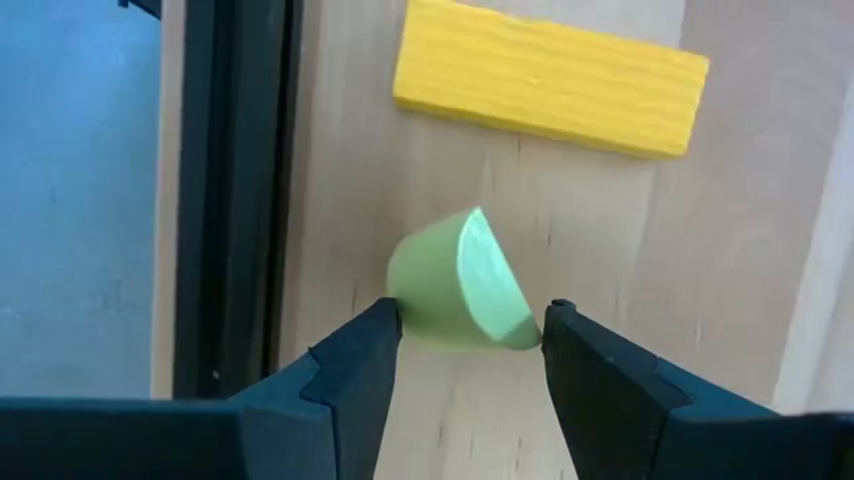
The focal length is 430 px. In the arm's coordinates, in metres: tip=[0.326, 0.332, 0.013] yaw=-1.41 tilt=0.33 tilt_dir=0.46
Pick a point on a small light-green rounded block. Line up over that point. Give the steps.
Small light-green rounded block: pixel (458, 283)
Going straight down, the gripper lands at: (470, 320)
Gap right in the picture ≈ -0.002 m
Gap up in the picture ≈ 0.011 m
Picture right, in the arm's axes = (cos(yaw), sin(yaw)) = (cos(-1.41), sin(-1.41)) = (0.160, -0.987)
Picture up, in the arm's axes = (-sin(yaw), cos(yaw)) = (0.987, 0.160)
Move = gap right * picture right + gap up * picture up = -0.002 * (0.160, -0.987) + 0.011 * (0.987, 0.160) = (0.011, 0.004) m
Goal = tip + move = (0.326, 0.332) + (0.011, 0.004) = (0.337, 0.336) m
Length of the move = sqrt(0.011^2 + 0.004^2) = 0.012 m
Lined up before the move (within 0.02 m)? 0.012 < 0.02, so yes
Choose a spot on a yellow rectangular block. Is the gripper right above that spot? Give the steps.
Yellow rectangular block: pixel (550, 79)
Going straight down, the gripper lands at: (470, 320)
Gap right in the picture ≈ 0.020 m
Gap up in the picture ≈ 0.059 m
Picture right, in the arm's axes = (cos(yaw), sin(yaw)) = (cos(-1.41), sin(-1.41)) = (0.160, -0.987)
Picture up, in the arm's axes = (-sin(yaw), cos(yaw)) = (0.987, 0.160)
Move = gap right * picture right + gap up * picture up = 0.020 * (0.160, -0.987) + 0.059 * (0.987, 0.160) = (0.061, -0.010) m
Goal = tip + move = (0.326, 0.332) + (0.061, -0.010) = (0.387, 0.322) m
Length of the move = sqrt(0.061^2 + (-0.010)^2) = 0.062 m
Lined up (within 0.02 m)? 0.062 >= 0.02, so no
